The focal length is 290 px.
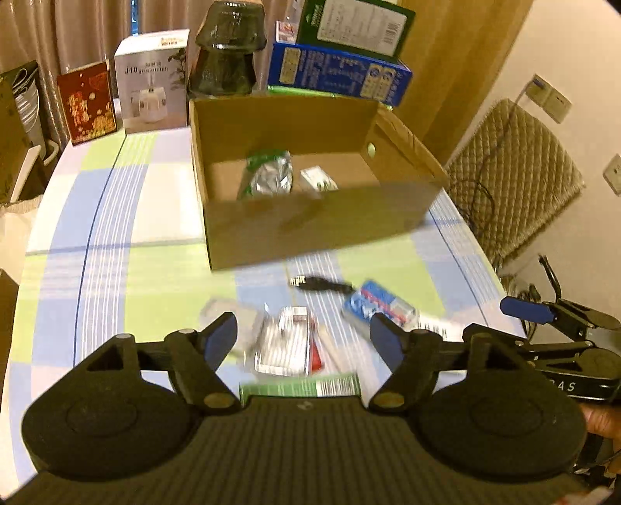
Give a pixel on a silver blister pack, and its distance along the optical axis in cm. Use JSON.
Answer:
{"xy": [287, 342], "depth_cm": 31.0}

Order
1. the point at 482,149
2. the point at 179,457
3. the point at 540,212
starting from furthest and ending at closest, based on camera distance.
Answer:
1. the point at 482,149
2. the point at 540,212
3. the point at 179,457

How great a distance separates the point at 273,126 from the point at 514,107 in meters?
0.767

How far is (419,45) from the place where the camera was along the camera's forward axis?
0.668m

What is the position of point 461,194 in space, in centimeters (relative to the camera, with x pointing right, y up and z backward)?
(53.2, 20.8, -91.3)

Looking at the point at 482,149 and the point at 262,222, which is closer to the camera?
the point at 262,222

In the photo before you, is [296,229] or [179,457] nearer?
[179,457]

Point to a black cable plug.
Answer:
(318,283)

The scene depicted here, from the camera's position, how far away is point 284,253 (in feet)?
1.245

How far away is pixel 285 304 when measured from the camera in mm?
357

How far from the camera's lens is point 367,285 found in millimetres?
356

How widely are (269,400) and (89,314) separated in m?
0.348

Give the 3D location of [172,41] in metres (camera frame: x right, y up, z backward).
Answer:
(-0.237, 0.357, -0.342)

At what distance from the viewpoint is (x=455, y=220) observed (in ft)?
1.726

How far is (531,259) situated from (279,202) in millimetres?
794

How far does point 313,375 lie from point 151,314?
0.676 feet

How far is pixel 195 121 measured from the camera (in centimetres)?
32.5

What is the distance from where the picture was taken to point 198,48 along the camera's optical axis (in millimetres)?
376

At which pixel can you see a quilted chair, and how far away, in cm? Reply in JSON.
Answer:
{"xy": [512, 175], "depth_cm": 71.3}

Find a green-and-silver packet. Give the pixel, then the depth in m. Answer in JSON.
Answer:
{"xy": [269, 175], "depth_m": 0.415}

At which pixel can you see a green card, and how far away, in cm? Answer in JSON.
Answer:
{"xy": [299, 386], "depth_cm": 29.2}

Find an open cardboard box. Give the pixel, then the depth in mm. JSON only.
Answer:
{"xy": [310, 229], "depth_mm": 355}

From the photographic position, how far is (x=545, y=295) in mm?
602
